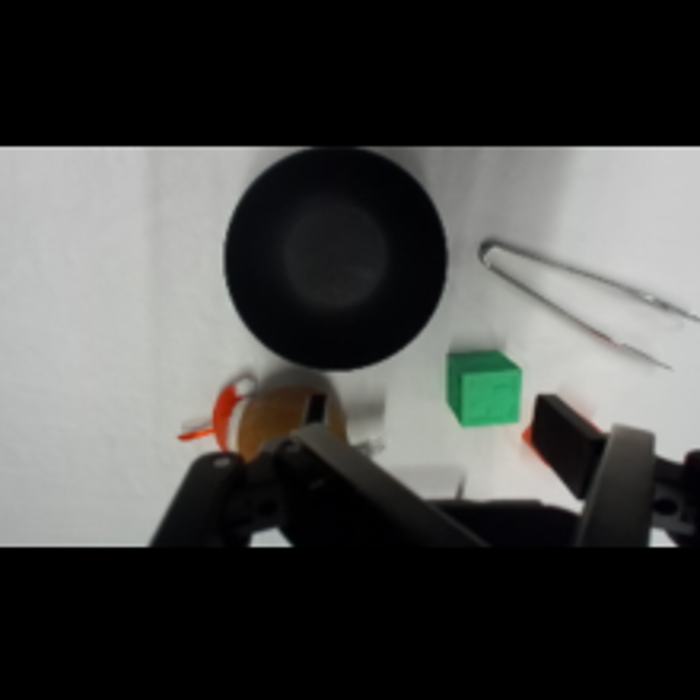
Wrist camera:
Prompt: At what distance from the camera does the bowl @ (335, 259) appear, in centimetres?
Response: about 35.6 centimetres

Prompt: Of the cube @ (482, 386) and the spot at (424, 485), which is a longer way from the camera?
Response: the spot at (424, 485)

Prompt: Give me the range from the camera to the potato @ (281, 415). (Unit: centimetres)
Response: about 33.0 centimetres

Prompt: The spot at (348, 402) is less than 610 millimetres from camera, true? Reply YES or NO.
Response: YES

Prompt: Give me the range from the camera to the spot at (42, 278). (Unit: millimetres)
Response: about 352 millimetres

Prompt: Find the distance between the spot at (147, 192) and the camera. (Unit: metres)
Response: about 0.335 metres

